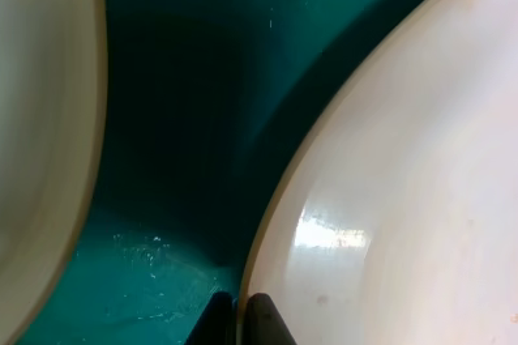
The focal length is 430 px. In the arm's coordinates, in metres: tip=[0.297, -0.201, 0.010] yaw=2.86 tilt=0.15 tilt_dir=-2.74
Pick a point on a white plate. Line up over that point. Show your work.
White plate: at (469, 183)
Spot straight below the gripper: (231, 279)
Offset right in the image ~ 0.060 m
Offset up in the image ~ 0.024 m
Image right, in the arm's axes = (cos(yaw), sin(yaw)) = (cos(2.86), sin(2.86)) = (-0.961, 0.278)
Image up, in the arm's axes = (-sin(yaw), cos(yaw)) = (-0.278, -0.961)
Move = offset right * image right + offset up * image up = 0.060 * (-0.961, 0.278) + 0.024 * (-0.278, -0.961) = (-0.064, -0.006) m
New position = tip + move = (0.297, -0.201) + (-0.064, -0.006) = (0.233, -0.207) m
Length of the move = sqrt((-0.064)**2 + (-0.006)**2) = 0.064 m
Already lined up (within 0.02 m)? 0.064 >= 0.02, so no
